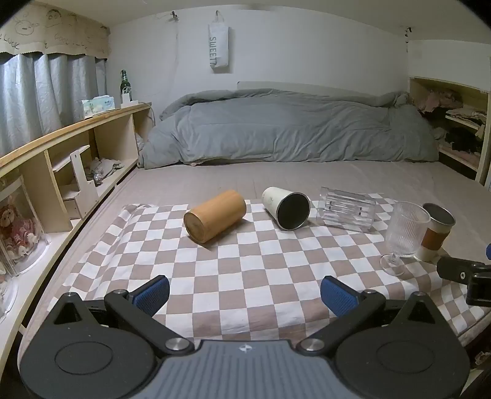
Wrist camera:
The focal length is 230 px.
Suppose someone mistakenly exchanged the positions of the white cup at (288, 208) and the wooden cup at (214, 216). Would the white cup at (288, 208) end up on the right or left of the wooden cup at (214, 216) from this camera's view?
left
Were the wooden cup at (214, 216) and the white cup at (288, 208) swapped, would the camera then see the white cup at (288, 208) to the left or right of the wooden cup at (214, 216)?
left
